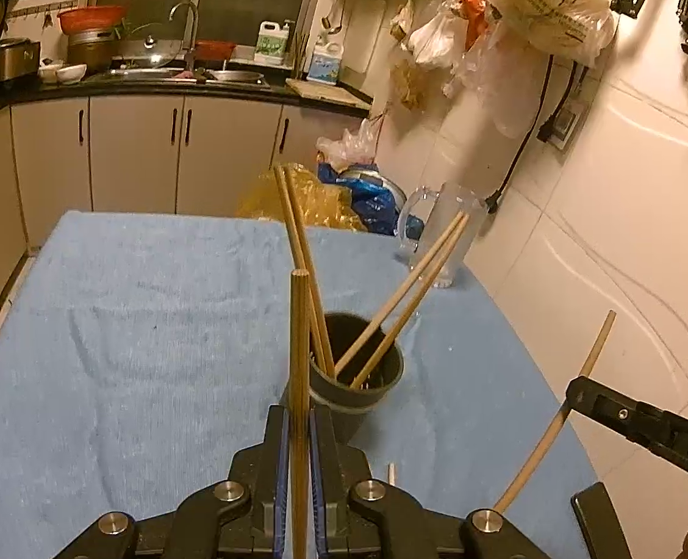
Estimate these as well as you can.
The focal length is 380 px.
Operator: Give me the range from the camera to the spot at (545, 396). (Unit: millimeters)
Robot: I'd say 458 millimeters.
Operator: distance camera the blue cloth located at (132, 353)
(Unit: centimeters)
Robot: Depth: 31.7 centimeters.
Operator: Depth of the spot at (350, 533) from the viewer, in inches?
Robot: 2.5 inches from the camera.
